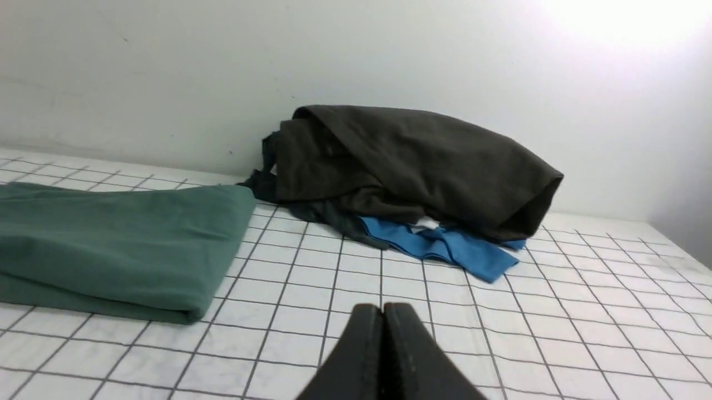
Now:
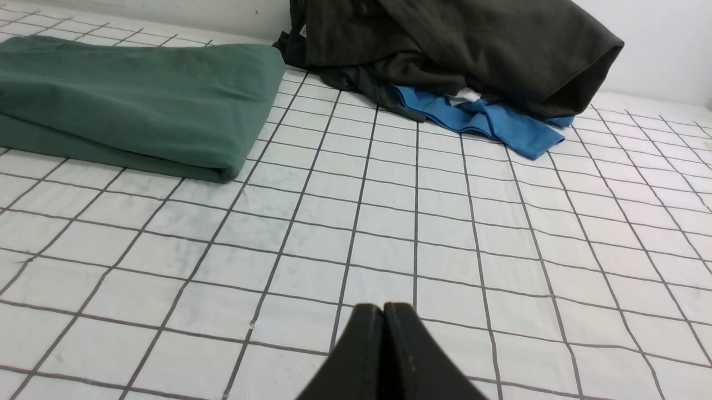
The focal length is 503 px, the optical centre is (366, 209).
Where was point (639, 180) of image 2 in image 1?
[592, 298]
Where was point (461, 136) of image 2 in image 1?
[423, 262]
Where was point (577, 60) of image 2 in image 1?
[521, 190]
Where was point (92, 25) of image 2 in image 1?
[71, 169]
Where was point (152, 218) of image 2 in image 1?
[116, 365]
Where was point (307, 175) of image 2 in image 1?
[274, 311]
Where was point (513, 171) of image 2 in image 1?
[472, 296]
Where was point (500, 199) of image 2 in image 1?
[461, 325]
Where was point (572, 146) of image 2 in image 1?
[527, 268]
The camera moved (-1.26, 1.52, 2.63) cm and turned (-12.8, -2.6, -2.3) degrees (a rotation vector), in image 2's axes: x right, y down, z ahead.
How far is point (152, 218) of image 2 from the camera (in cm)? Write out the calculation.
In image 1: (116, 365)
Lens distortion: small
With the camera's turn undone = (116, 365) rotated by (12.8, 2.6, 2.3) degrees = (150, 237)
Parallax in y = 237 - 218 = 19 px
Pixels from centre = 237 - 209 = 28 px
Depth = (focal length * move down - pixels from centre * move ahead) / parallax = (503 * 1.52 - 28 * 2.63) / 19 = (764.56 - 73.64) / 19 = 690.92 / 19 = 36.4 cm
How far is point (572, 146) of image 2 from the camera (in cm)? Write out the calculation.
In image 1: (527, 268)
Lens distortion: small
With the camera's turn undone = (527, 268) rotated by (12.8, 2.6, 2.3) degrees = (552, 162)
Parallax in x = 552 - 572 = -20 px
Pixels from centre = 552 - 366 = 186 px
Depth = (focal length * move right - pixels from centre * move ahead) / parallax = (503 * (-1.26) - 186 * 2.63) / (-20) = (-633.78 - 489.18) / (-20) = -1122.96 / (-20) = 56.1 cm
